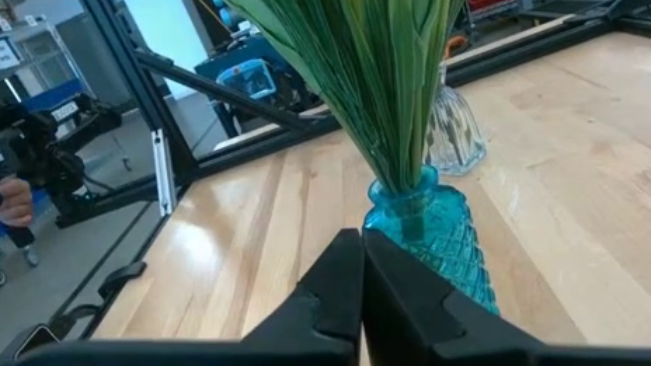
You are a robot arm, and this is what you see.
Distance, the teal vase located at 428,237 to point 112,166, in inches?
196.6
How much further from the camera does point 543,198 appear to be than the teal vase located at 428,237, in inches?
7.0
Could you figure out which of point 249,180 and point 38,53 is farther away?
point 38,53
